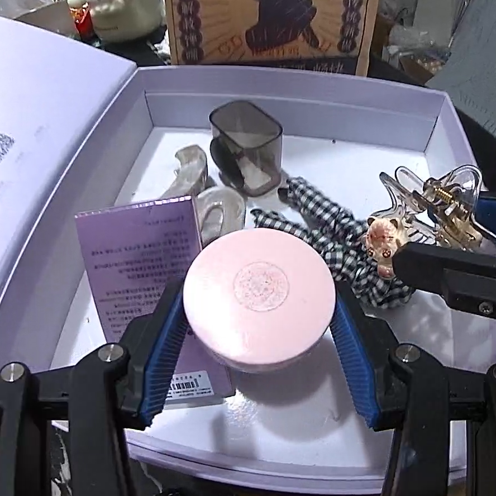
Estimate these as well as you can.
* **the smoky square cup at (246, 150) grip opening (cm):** 4.3
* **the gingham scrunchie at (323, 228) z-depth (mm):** 178
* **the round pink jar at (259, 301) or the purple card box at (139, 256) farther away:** purple card box
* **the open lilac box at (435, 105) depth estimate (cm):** 20.6
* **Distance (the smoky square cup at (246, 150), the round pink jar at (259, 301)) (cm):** 10.5
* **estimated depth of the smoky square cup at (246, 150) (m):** 0.189
